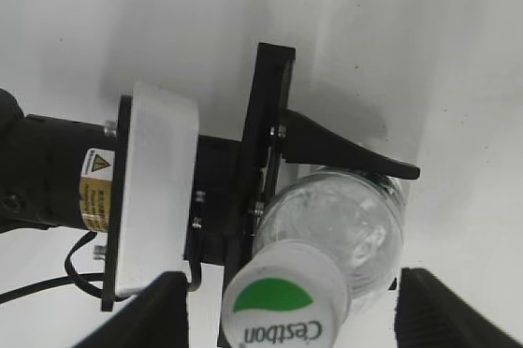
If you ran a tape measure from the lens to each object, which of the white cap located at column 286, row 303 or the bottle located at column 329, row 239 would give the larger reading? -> the bottle
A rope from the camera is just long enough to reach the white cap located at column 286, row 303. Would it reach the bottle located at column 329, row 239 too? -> no
